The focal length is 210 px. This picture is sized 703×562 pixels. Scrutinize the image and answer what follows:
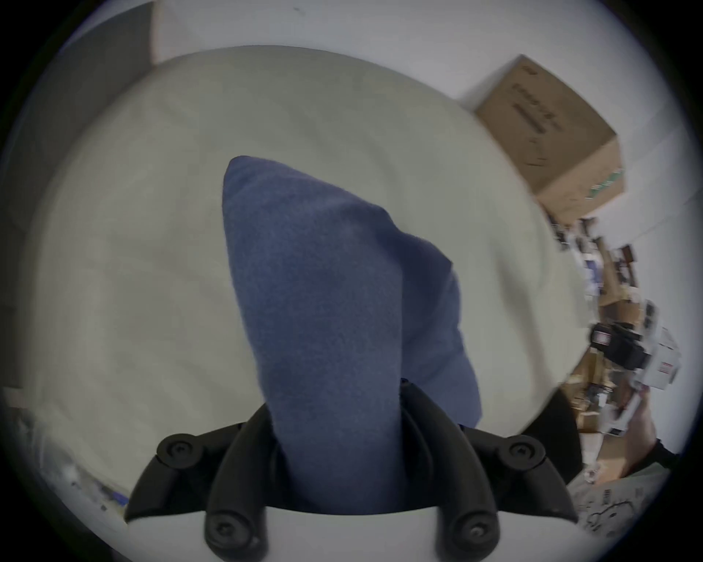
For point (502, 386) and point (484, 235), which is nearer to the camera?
point (502, 386)

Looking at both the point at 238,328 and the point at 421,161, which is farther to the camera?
the point at 421,161

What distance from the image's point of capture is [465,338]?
0.23m

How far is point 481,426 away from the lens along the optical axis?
0.20 m

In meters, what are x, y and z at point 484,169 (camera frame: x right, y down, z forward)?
(0.347, -0.295, 0.421)

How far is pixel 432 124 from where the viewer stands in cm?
41.7

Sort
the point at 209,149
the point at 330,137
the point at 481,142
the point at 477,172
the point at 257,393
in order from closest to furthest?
the point at 257,393
the point at 209,149
the point at 330,137
the point at 477,172
the point at 481,142

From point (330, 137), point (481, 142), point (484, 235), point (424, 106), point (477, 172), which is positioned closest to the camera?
point (330, 137)

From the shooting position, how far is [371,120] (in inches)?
12.74

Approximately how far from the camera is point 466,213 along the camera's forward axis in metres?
0.31

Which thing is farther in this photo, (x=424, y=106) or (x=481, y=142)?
(x=481, y=142)

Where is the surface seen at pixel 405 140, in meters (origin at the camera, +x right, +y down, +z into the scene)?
(0.104, -0.272, 0.332)

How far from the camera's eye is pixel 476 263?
27.7cm

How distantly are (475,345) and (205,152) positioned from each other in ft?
1.45

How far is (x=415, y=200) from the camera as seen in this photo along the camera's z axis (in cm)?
27.6

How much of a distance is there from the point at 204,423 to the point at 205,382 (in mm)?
40

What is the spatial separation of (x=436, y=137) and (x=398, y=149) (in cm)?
17.8

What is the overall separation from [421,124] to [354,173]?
31.6cm

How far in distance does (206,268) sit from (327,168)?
0.19m

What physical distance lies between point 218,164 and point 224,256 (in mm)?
136

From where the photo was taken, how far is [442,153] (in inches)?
14.31

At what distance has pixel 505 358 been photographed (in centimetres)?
24.2

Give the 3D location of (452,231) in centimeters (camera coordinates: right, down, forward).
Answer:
(14.9, -7.5, 28.1)
